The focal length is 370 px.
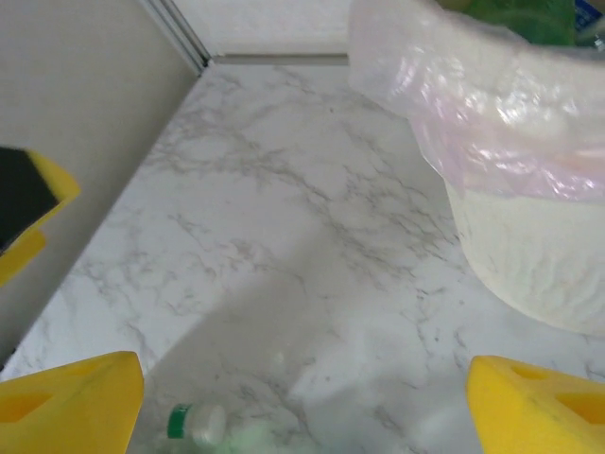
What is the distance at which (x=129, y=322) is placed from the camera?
0.518 meters

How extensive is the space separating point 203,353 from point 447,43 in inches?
16.68

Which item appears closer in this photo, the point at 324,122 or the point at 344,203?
the point at 344,203

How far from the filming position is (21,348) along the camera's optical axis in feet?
1.899

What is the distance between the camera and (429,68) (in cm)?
12.9

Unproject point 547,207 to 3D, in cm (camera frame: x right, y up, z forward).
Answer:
(10.6, 1.0, 15.9)

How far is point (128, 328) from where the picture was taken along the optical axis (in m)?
0.514

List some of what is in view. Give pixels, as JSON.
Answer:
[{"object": "green band", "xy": [177, 422]}]

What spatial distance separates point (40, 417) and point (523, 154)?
0.149 meters

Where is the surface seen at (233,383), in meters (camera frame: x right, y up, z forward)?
(-0.077, -0.172, 0.417)

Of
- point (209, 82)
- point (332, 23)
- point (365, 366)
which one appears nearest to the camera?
point (365, 366)

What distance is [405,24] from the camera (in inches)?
5.34

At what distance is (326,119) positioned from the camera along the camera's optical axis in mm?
552

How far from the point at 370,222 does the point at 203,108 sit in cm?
42.1

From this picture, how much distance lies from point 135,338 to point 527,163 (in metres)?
0.509

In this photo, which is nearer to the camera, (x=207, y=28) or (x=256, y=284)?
(x=256, y=284)

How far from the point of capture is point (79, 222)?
2.249 feet

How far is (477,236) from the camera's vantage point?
0.270 metres
